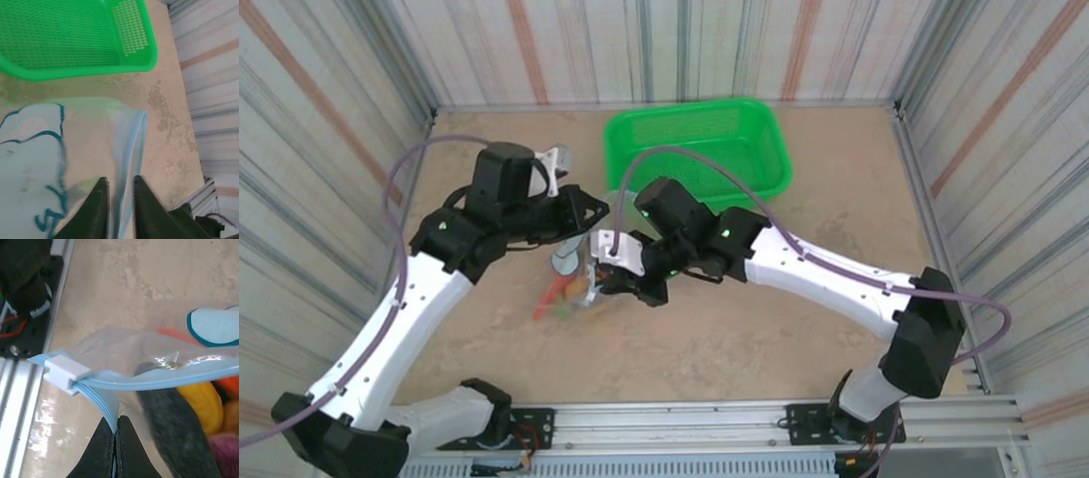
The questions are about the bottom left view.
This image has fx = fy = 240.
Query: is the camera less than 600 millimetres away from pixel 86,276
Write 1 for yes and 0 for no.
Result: 1
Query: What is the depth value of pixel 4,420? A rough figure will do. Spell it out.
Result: three hundred ten millimetres
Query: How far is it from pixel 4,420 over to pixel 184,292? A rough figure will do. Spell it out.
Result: three hundred twenty-six millimetres
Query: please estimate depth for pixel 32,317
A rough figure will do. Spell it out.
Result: three hundred fifty-five millimetres
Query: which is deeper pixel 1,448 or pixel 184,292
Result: pixel 184,292
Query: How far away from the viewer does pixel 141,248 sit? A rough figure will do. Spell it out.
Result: four hundred twenty-one millimetres
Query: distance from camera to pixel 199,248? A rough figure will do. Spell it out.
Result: four hundred eighteen millimetres
